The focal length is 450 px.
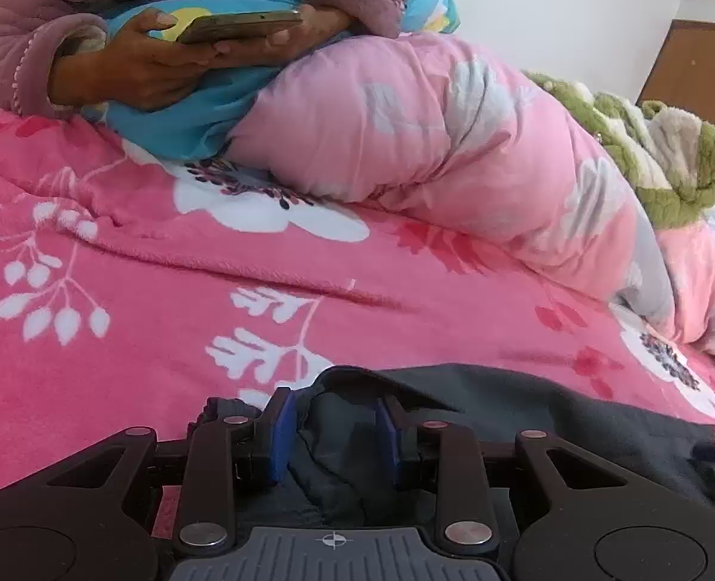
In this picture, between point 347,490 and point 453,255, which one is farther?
point 453,255

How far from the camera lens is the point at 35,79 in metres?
0.294

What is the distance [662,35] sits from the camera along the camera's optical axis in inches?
81.27

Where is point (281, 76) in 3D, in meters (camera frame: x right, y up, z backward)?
(-0.063, 0.182, -0.350)

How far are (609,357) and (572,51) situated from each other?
2.518 metres

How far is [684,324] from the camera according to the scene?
23.41 inches

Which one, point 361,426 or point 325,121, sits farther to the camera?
point 325,121

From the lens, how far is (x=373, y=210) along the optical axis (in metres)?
0.454

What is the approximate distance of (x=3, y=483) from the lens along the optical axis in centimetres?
9.1

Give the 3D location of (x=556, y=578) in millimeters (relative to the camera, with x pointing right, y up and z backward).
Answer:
(28, -40, -49)

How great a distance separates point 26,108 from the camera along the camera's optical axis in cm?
30.4

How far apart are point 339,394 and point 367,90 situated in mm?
298

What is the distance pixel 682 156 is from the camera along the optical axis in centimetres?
48.4

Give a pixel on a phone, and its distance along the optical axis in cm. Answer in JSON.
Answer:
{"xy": [239, 28], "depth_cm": 26.9}

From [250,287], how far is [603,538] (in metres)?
0.215

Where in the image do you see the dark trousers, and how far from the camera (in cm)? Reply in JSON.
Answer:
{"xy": [544, 414], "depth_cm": 16.7}

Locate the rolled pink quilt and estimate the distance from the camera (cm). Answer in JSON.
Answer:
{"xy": [454, 145], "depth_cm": 42.2}

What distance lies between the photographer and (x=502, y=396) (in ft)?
0.556

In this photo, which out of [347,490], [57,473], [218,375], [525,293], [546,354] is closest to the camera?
[57,473]

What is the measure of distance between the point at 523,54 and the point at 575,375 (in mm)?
2463

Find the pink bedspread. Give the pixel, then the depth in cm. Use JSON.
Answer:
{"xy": [35, 294], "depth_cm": 15.9}
